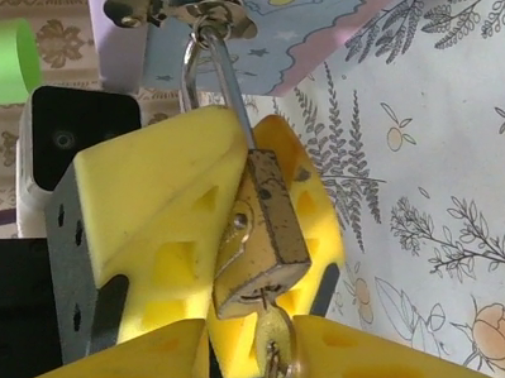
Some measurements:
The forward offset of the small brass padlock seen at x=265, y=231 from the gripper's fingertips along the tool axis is 0.7cm.
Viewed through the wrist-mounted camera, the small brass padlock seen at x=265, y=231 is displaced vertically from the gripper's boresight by 2.0cm up.
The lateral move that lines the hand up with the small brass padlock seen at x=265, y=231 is 0.3cm right.
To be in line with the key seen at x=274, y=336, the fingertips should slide 0.5cm right.
